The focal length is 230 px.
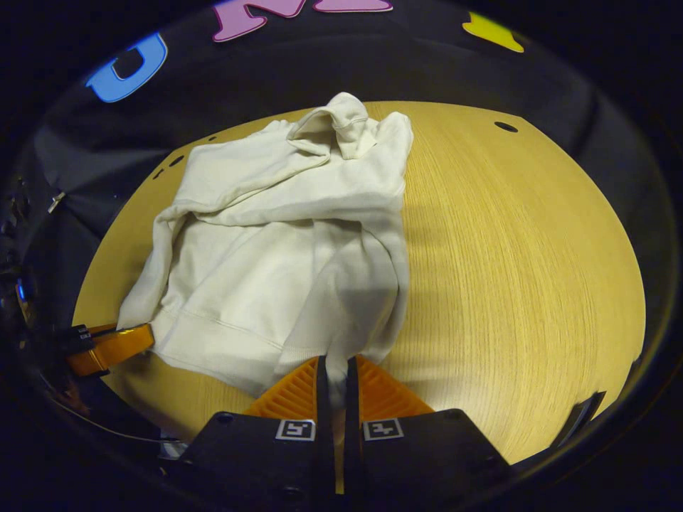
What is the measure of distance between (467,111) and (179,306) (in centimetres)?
68.0

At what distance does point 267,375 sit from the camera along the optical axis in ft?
0.445

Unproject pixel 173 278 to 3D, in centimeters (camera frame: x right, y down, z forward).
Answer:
(-19.0, 2.8, 20.7)

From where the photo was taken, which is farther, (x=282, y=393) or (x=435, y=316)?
(x=435, y=316)

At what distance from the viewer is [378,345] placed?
0.139 meters

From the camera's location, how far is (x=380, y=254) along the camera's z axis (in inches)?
6.56

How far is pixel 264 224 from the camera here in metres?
0.232

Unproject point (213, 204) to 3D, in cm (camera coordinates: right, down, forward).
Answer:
(-15.9, -7.5, 24.7)

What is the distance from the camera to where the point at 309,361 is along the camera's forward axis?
12.1 cm

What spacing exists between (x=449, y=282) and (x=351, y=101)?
292mm

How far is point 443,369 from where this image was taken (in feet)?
0.421

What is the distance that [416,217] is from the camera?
211 mm

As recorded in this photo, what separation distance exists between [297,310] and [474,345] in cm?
13.6

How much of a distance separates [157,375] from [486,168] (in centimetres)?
48.0

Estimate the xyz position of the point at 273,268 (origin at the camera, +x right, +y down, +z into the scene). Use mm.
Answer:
(-58, 12, 190)

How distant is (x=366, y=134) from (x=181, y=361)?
0.371 meters

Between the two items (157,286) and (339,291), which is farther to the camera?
(157,286)

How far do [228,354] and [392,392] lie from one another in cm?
12.8

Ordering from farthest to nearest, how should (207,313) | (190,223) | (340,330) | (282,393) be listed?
(190,223)
(207,313)
(340,330)
(282,393)

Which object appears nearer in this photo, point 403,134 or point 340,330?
point 340,330

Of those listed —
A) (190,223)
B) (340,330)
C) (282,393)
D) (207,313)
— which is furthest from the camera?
(190,223)

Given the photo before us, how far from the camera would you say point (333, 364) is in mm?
124

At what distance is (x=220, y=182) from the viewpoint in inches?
10.58
